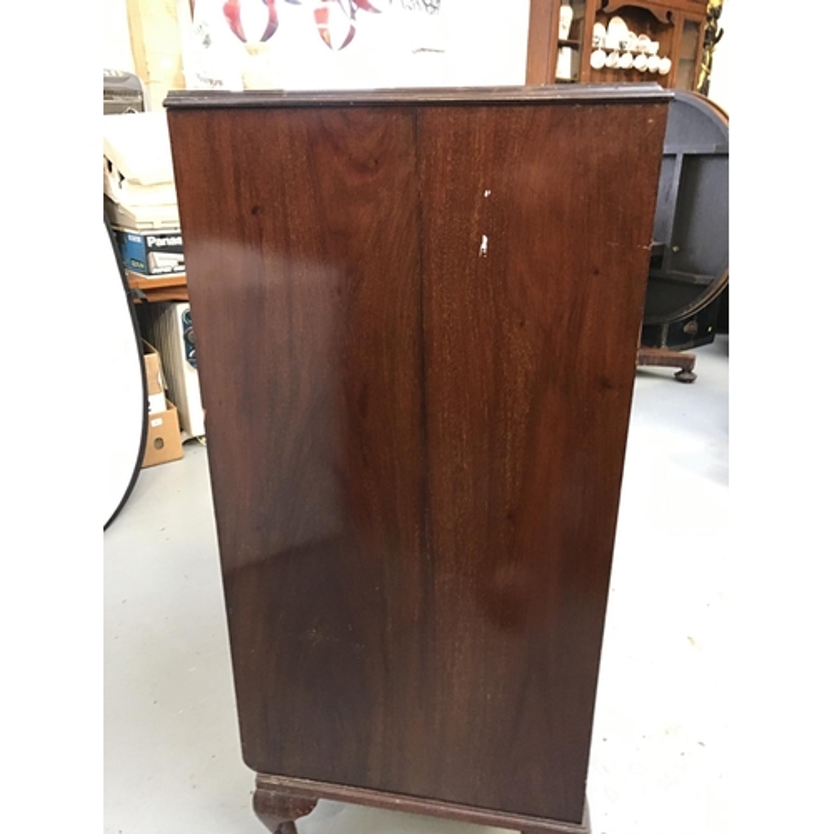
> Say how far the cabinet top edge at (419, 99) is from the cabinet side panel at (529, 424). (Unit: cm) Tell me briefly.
roughly 37.8 cm
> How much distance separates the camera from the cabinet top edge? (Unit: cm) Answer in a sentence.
That's 108.1 cm.
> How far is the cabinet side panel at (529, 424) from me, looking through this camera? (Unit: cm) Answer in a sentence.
It's about 119.3 cm away.
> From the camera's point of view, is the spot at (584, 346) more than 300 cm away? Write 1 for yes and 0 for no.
0
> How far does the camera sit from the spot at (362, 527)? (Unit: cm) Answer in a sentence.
That's 128.2 cm.
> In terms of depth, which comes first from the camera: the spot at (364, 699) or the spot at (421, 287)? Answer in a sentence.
The spot at (421, 287) is the nearer one.
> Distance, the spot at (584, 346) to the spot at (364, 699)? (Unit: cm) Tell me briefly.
Roughly 57.2 cm.
